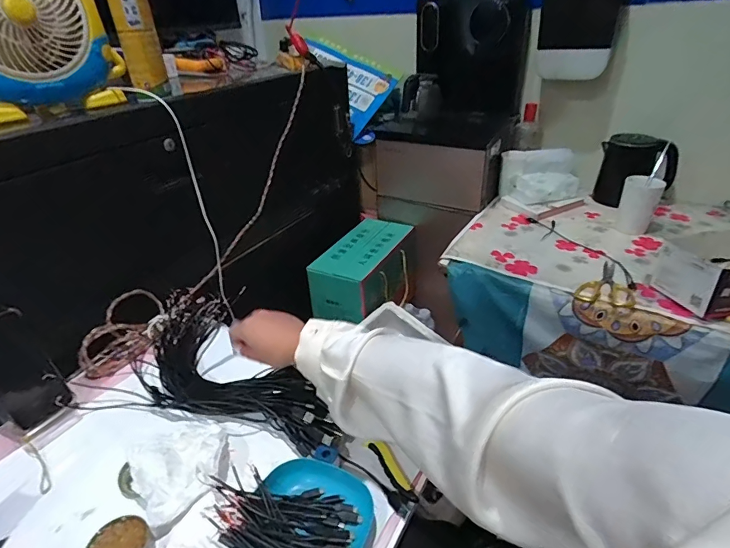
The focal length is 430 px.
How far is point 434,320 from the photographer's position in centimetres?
135.0

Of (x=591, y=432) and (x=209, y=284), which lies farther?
(x=209, y=284)

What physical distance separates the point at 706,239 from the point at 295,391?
31.27 inches

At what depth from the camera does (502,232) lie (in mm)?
1032

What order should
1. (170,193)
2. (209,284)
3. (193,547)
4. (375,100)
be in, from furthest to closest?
(375,100) → (209,284) → (170,193) → (193,547)

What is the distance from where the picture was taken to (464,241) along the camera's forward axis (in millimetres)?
991

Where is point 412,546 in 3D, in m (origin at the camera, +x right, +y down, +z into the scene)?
(0.054, 0.304, 0.482)

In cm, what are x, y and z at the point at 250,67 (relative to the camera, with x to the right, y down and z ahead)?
(-29.9, -53.7, 112.0)

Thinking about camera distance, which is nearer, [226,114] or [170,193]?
[170,193]

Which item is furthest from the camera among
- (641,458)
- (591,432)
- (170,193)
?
(170,193)

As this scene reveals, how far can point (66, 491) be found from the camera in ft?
1.783

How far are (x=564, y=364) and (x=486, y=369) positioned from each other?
1.939ft

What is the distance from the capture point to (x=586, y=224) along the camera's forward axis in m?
1.078

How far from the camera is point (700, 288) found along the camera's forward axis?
0.721 m

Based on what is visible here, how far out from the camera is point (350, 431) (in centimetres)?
50.7

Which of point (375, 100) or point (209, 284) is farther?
point (375, 100)

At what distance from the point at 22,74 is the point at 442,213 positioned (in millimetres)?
926

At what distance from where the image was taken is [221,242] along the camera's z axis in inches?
34.51

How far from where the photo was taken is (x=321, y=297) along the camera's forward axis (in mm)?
1104

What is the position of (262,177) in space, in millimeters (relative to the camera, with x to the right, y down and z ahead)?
(-235, -221, 983)

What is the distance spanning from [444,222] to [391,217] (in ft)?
0.568

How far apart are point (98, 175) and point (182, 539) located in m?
0.585

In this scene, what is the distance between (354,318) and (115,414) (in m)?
0.587
